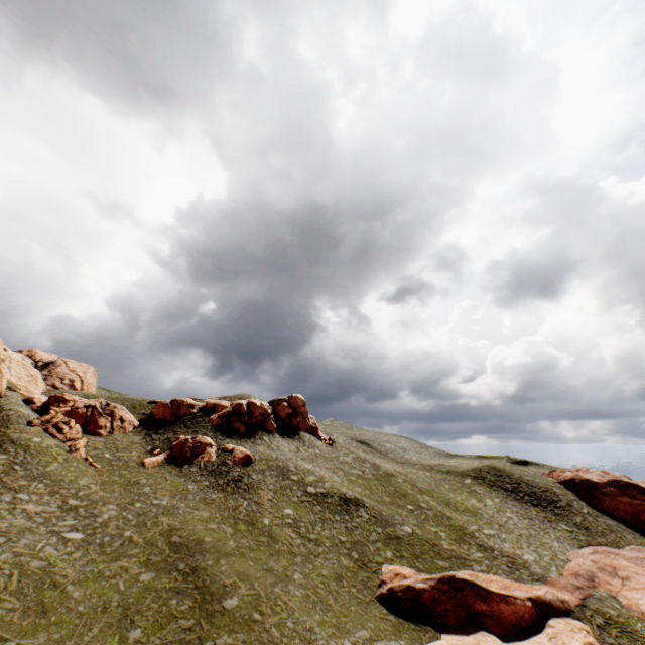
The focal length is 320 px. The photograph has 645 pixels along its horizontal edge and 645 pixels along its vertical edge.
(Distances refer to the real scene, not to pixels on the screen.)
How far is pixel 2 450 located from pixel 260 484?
27.7 meters

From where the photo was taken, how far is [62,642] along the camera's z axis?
19156 millimetres

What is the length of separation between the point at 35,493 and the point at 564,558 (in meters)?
58.6

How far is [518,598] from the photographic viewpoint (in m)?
28.0

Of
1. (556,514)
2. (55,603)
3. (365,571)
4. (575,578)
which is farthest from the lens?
(556,514)

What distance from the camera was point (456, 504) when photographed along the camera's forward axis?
49.0m

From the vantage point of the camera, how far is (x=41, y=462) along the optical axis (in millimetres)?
34719

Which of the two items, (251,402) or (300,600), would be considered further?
(251,402)

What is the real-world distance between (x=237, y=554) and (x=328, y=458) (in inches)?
1140

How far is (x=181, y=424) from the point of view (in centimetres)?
5484

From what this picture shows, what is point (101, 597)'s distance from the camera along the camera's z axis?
2277cm

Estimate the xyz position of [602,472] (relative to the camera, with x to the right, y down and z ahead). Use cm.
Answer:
(6152, 3292, 7094)

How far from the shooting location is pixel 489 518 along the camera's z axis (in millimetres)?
46438

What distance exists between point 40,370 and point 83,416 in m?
36.9

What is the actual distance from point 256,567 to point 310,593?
5.08m

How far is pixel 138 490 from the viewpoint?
3675 centimetres

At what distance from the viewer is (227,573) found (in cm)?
2659

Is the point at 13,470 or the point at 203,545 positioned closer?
the point at 203,545

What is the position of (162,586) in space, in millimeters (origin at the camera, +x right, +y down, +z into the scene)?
(-12251, 20213, 24734)

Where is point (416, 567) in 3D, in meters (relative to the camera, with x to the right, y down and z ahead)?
(9.69, 25.23, 33.16)

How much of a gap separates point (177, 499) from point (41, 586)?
14851 millimetres

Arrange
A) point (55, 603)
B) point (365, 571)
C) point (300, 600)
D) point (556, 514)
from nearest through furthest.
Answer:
1. point (55, 603)
2. point (300, 600)
3. point (365, 571)
4. point (556, 514)

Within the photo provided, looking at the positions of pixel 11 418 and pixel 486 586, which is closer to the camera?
pixel 486 586
